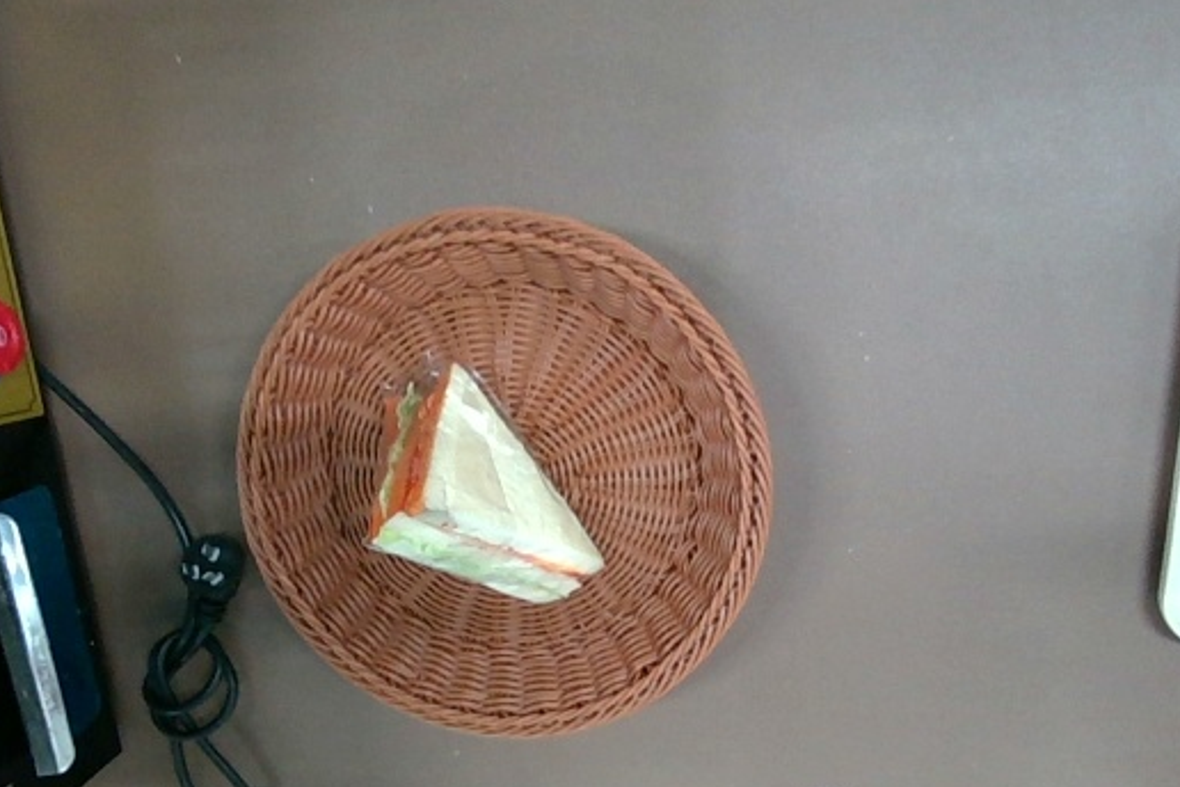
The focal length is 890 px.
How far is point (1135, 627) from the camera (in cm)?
53.3
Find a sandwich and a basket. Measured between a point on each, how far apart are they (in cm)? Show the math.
Sandwich: pixel (476, 497), depth ~ 43.2 cm
Basket: pixel (652, 346), depth ~ 49.0 cm
Difference in the image plane ~ 12.2 cm
Depth difference = 49.0 - 43.2 = 5.8 cm
Straight-line distance = sqrt(difference in the image plane**2 + depth difference**2) = sqrt(12.2**2 + 5.8**2) = 13.5 cm
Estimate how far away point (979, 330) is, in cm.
49.3
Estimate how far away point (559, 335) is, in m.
0.49
